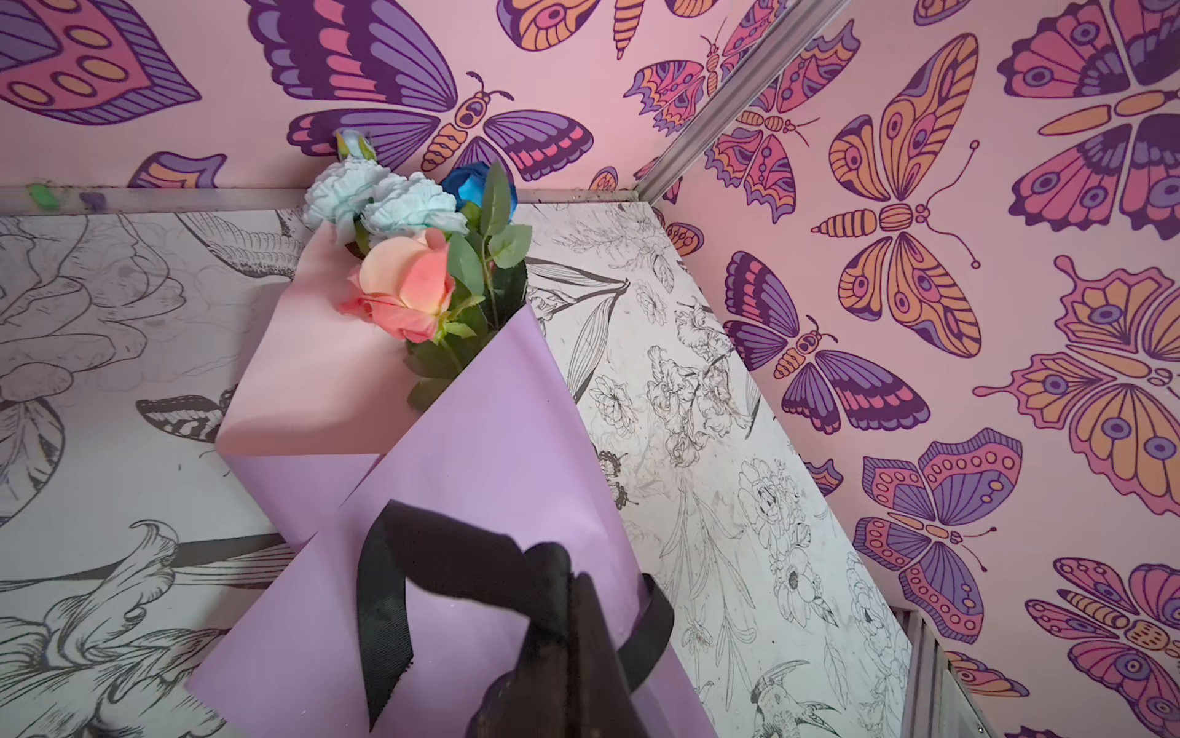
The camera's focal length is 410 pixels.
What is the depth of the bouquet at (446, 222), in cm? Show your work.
Physical size ≈ 14.2 cm
Edge pixels: (355, 290), (507, 178)
Size in the image = √((507 - 355)² + (290 - 178)²) = 189 px
Distance = focal length · physical size / size in the image = 410 · 14.2 / 189 = 30.8 cm
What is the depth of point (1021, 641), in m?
0.54
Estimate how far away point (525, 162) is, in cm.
49.4
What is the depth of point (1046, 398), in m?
0.47
